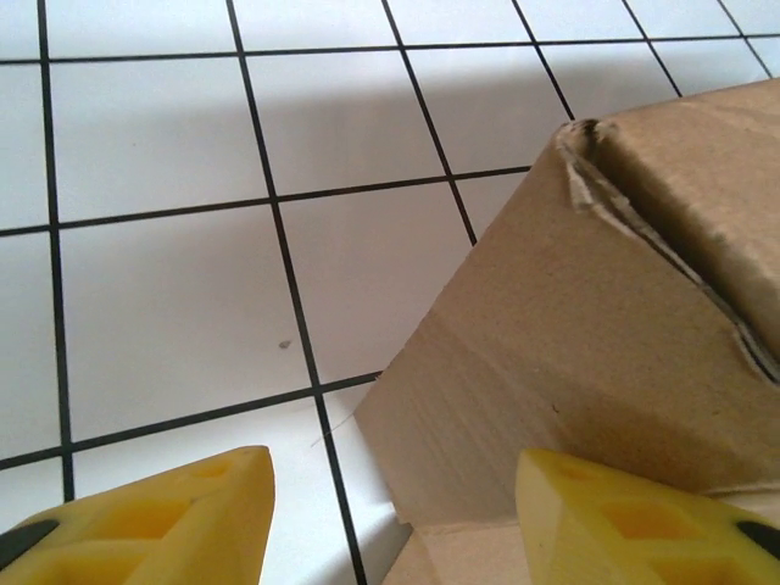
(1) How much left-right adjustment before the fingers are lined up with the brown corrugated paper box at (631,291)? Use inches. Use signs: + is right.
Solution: 1.3
